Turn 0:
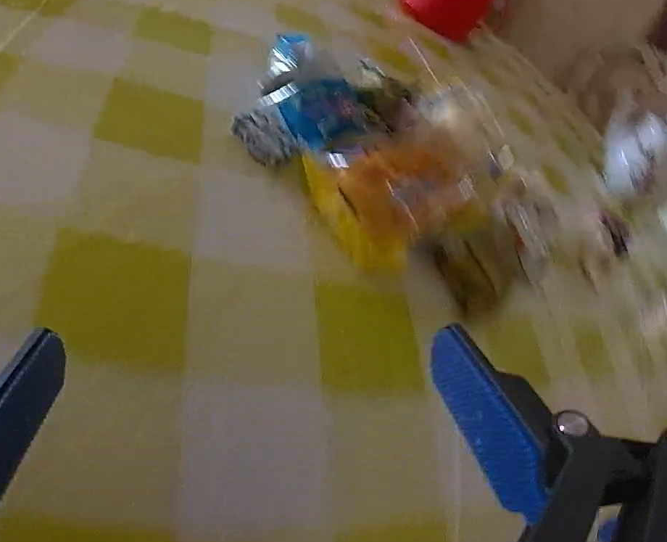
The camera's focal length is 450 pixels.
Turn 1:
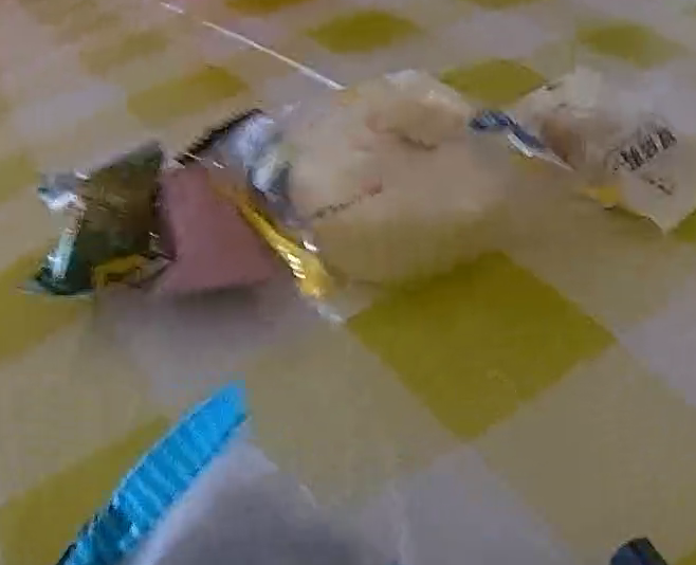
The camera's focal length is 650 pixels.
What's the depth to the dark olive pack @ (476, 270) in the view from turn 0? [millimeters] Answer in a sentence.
As far as I can tell, the dark olive pack @ (476, 270) in the view from turn 0 is 248 mm from the camera.
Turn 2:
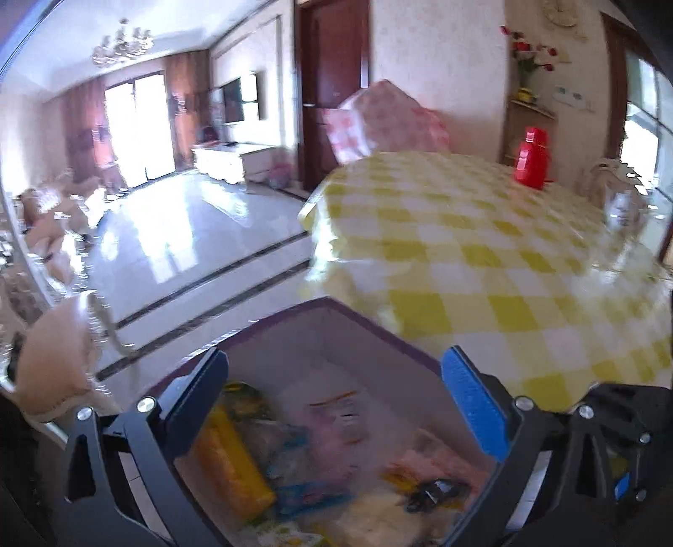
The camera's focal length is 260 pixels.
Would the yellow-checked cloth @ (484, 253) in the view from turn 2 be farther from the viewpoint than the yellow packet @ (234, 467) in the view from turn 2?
yes
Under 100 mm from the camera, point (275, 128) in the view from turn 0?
no
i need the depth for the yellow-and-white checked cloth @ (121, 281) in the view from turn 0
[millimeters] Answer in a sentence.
Along the camera's viewing axis, the yellow-and-white checked cloth @ (121, 281) in the view from turn 0 is 157 mm out.
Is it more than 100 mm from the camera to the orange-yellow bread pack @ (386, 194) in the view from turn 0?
yes
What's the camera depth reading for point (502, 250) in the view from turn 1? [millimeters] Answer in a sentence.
The camera is separated from point (502, 250) in the view from turn 1 by 199 mm.
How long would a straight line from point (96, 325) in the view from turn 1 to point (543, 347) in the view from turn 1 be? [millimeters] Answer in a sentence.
Measured in 3D, the distance from point (96, 325) in the view from turn 1 to point (543, 347) in the view from turn 1 is 134 mm.
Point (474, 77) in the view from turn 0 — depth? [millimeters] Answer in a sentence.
Point (474, 77) in the view from turn 0 has a depth from the camera of 557 mm.
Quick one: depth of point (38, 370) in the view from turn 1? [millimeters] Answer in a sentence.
The picture puts point (38, 370) in the view from turn 1 at a depth of 183 mm.
